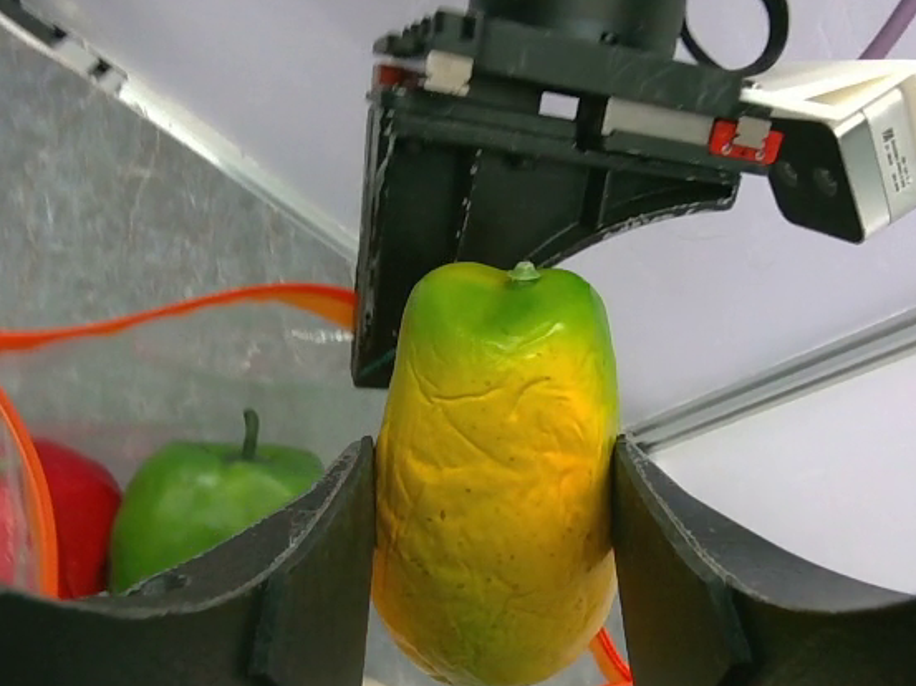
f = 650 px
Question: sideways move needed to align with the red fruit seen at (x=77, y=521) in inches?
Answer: 6 in left

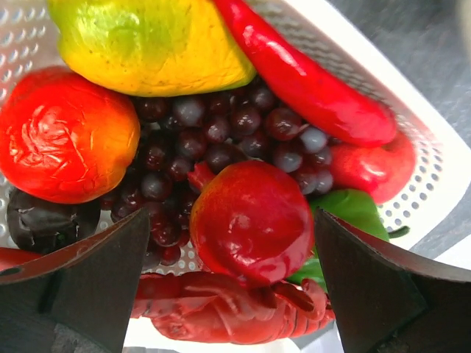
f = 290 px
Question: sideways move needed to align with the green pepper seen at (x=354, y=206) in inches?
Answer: 3 in right

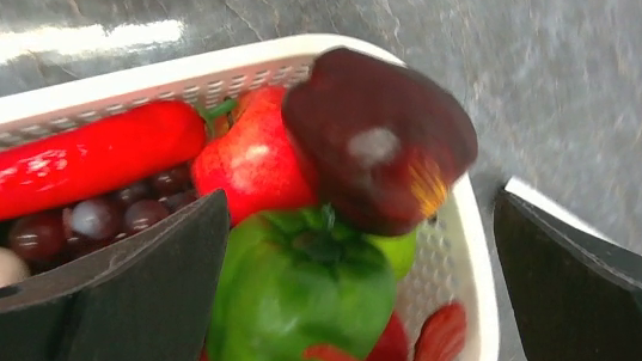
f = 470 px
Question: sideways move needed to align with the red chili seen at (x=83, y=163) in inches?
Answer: 5 in left

